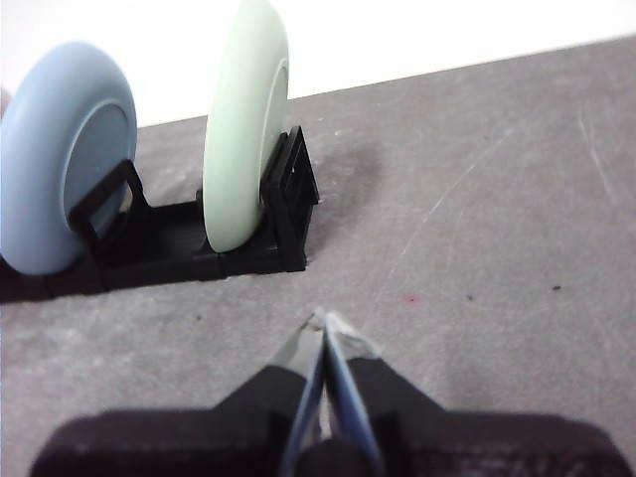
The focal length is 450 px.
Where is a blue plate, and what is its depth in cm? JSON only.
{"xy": [63, 160], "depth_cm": 32.3}
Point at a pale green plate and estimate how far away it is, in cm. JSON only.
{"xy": [240, 123], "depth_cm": 27.7}
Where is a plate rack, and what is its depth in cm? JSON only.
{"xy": [180, 243], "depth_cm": 42.7}
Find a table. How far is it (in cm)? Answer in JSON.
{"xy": [477, 229], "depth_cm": 35.3}
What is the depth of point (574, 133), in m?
0.45
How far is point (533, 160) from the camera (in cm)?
42.1
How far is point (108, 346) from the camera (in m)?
0.33
